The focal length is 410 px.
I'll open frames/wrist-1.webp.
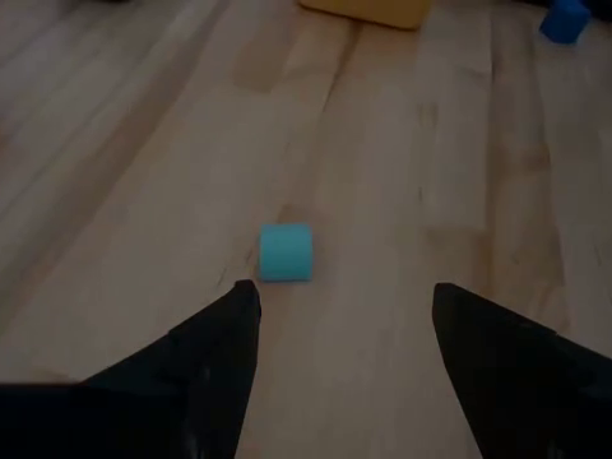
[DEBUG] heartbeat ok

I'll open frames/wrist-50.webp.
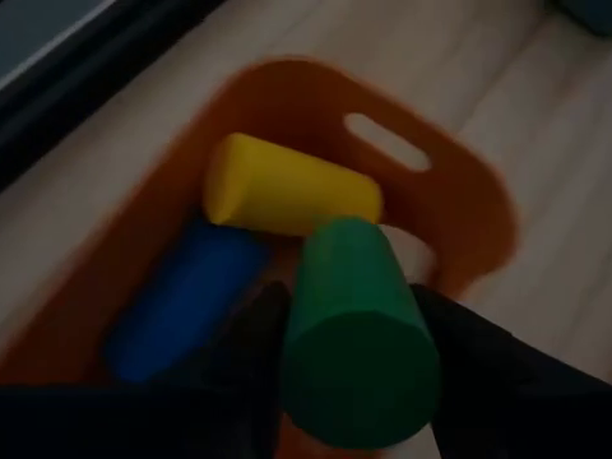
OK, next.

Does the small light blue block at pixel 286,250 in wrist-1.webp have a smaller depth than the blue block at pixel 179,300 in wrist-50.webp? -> no
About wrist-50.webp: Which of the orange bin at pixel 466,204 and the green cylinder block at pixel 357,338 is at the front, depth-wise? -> the green cylinder block
